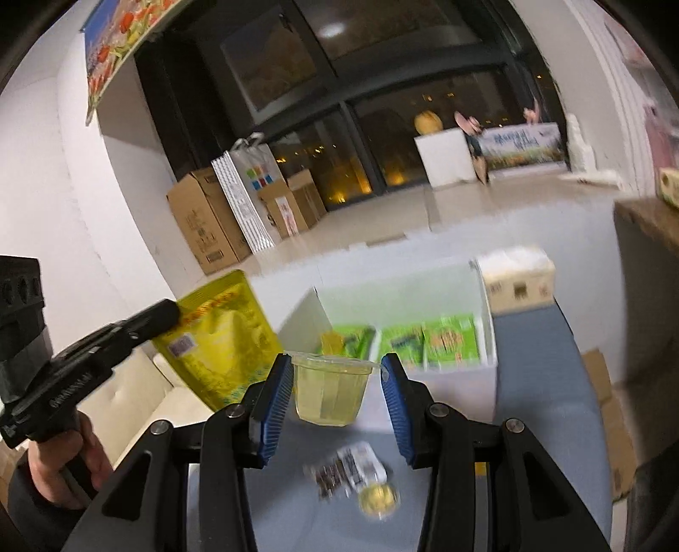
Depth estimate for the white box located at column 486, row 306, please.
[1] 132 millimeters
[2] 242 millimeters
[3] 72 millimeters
[2]
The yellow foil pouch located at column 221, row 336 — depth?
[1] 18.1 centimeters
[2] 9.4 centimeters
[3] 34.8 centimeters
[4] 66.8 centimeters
[1]
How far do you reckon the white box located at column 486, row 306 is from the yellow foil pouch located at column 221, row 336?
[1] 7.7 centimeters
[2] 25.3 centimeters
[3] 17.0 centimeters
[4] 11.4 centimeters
[2]
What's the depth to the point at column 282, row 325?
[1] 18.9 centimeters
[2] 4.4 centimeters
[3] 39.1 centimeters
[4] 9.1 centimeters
[3]
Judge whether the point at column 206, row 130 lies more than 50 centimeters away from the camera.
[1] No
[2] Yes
[2]
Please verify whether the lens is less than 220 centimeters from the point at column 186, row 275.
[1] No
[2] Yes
[2]
